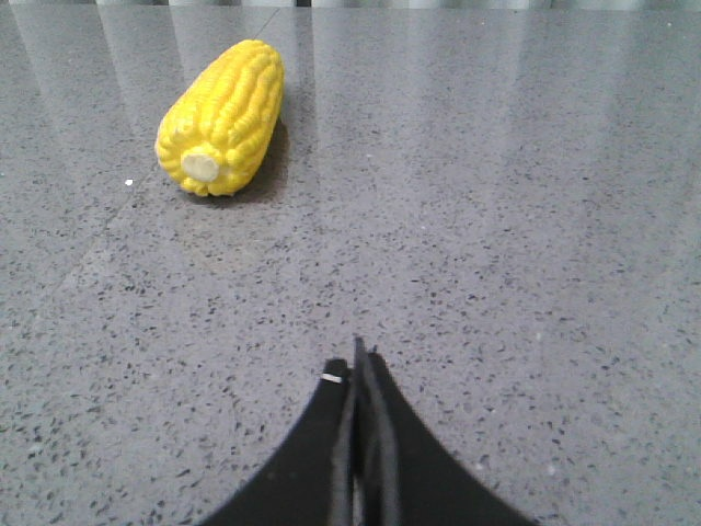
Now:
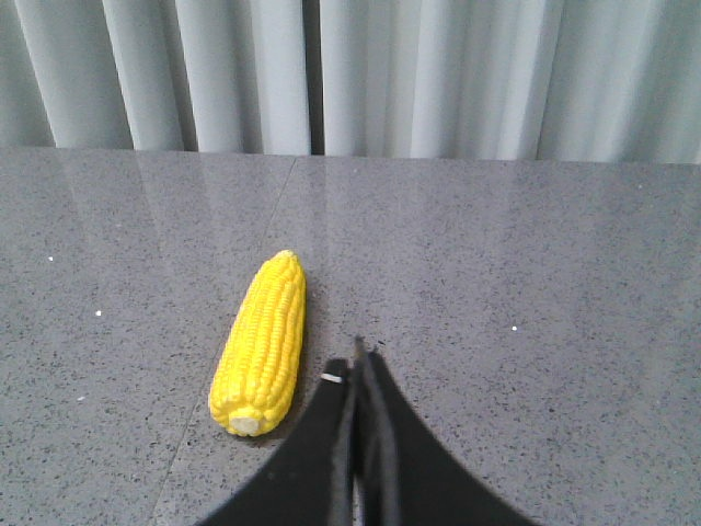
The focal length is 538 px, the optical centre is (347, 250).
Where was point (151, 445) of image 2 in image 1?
[86, 207]
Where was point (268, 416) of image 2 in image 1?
[231, 159]
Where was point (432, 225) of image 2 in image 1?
[434, 51]
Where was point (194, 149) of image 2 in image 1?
[164, 4]
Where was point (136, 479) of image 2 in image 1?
[62, 234]
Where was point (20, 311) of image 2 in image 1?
out of view
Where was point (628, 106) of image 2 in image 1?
out of view
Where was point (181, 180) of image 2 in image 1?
[146, 22]
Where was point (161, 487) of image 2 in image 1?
[94, 240]
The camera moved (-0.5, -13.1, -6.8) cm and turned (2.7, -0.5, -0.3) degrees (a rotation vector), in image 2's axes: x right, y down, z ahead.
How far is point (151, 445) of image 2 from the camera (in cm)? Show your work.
In image 1: (86, 207)
Lens distortion: small
Without the rotation = (86, 207) rotated by (-2.7, 0.5, 0.3) degrees = (93, 231)
Parallax in y = 231 − 445 = -214 px
Pixels from centre = 231 − 250 = -19 px
Depth = (focal length × move down − pixels from centre × move ahead) / parallax = (538 × (-13.1) − (-19) × (-6.8)) / (-214) = (-7047.8 − 129.2) / (-214) = -7177 / (-214) = 33.5 cm
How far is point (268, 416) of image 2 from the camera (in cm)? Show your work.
In image 1: (231, 159)
Lens distortion: small
Without the rotation = (231, 159) rotated by (-2.7, 0.5, 0.3) degrees = (237, 184)
Parallax in y = 184 − 416 = -232 px
Pixels from centre = 184 − 250 = -66 px
Depth = (focal length × move down − pixels from centre × move ahead) / parallax = (538 × (-13.1) − (-66) × (-6.8)) / (-232) = (-7047.8 − 448.8) / (-232) = -7496.6 / (-232) = 32.3 cm
